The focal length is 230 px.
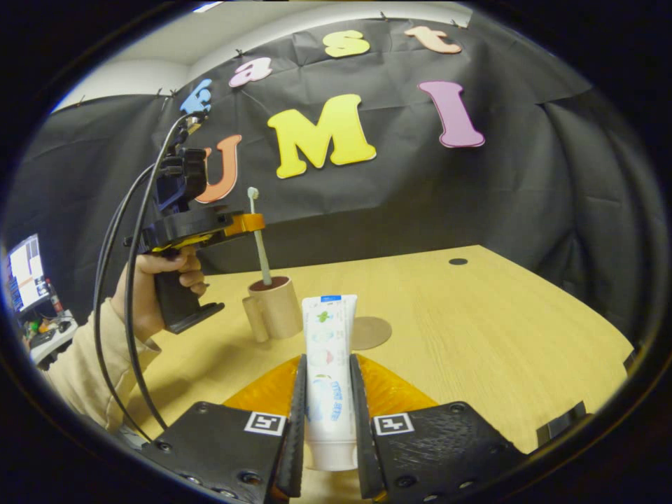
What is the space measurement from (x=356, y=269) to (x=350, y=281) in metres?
0.100

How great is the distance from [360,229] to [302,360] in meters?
0.594

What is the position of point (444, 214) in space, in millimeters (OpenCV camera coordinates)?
(325, -129, 610)

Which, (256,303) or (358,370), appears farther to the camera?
(256,303)

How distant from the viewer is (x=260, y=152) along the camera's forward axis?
2.329 feet

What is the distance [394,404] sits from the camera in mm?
77

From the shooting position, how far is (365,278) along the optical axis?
21.17 inches

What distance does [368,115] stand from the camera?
0.592 metres

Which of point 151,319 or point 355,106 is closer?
point 151,319

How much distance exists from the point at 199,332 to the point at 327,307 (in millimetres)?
369

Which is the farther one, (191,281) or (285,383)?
(191,281)

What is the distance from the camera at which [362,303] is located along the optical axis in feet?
1.312

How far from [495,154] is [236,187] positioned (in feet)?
2.964

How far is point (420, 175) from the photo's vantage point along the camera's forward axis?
0.593 m

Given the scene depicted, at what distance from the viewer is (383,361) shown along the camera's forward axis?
0.758ft

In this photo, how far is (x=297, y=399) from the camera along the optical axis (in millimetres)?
85

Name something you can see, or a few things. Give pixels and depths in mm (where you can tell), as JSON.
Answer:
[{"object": "tan cup", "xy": [274, 309], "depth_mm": 299}, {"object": "white toothpaste tube", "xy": [330, 351], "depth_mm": 125}, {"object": "round brown coaster", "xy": [372, 332], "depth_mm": 298}, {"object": "monitor", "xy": [25, 264]}, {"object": "toothbrush", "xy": [258, 237]}, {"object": "wooden desk", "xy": [485, 330], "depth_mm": 234}]

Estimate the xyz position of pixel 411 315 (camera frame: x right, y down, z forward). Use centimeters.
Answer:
(11.8, 11.2, 32.4)
